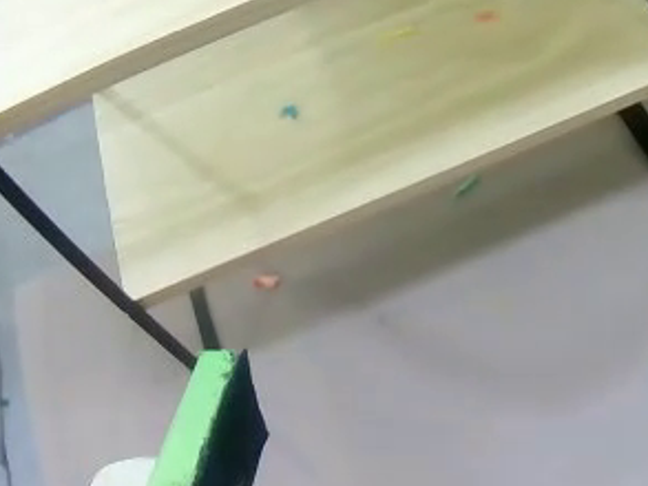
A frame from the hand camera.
Input: Identify the one closer to the camera: the surface at (78, 157) or the surface at (297, 484). Answer in a sentence.
Output: The surface at (297, 484) is in front.
Input: i need the depth for the surface at (593, 155)
Report lengths in cm. Tell me briefly.
Output: 63.5 centimetres, roughly.
Input: Of the surface at (419, 299) and the surface at (180, 12), which lies nearer to the camera? Answer in a sentence.
Output: The closer one is the surface at (180, 12).
Input: Estimate the camera's range to the surface at (607, 343). Report lengths in cm. Tell me briefly.
Output: 56.2 centimetres.
